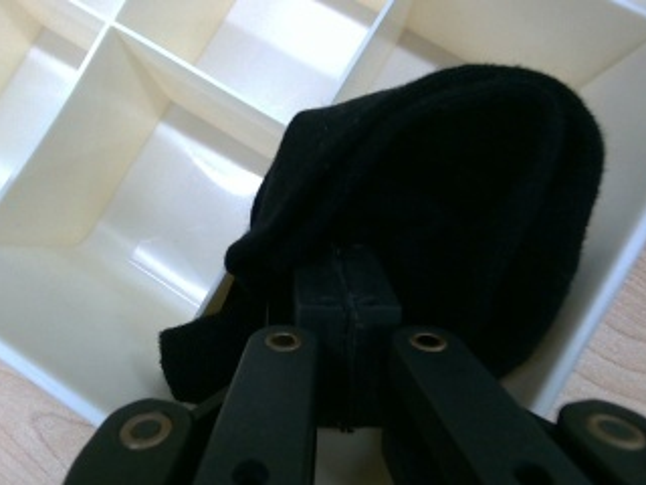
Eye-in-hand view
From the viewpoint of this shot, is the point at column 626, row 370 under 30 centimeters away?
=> Yes.
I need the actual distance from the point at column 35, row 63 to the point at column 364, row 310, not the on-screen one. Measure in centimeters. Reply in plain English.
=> In the real scene, the point at column 35, row 63 and the point at column 364, row 310 are separated by 15.5 centimeters, point to point.
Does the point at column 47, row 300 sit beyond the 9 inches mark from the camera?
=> No.
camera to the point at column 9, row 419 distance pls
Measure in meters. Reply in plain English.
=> The point at column 9, row 419 is at a depth of 0.142 meters.
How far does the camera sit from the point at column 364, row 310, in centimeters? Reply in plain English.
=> The point at column 364, row 310 appears at a camera distance of 7.3 centimeters.
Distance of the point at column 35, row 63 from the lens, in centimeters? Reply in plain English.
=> The point at column 35, row 63 is at a depth of 15.0 centimeters.
